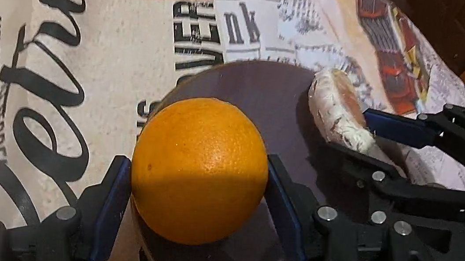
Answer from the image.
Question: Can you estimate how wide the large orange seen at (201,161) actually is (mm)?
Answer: That'd be about 54 millimetres.

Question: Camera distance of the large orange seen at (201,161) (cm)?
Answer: It's roughly 9.3 centimetres from the lens.

